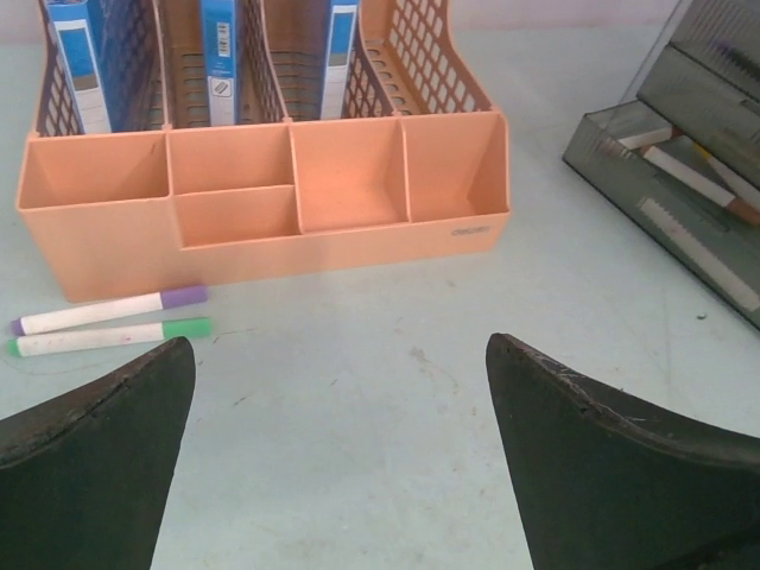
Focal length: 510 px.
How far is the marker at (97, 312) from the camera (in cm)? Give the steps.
True size ≈ 12.2 cm
Edge pixels: (13, 328), (206, 292)
Size in the image = √((206 - 13)² + (328 - 292)²) = 196 px
Distance from the camera = focal length × true size / size in the image = 510 × 12.2 / 196 = 31.7 cm
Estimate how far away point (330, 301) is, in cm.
37.1
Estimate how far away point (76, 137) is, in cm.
31.3
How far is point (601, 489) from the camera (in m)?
0.084
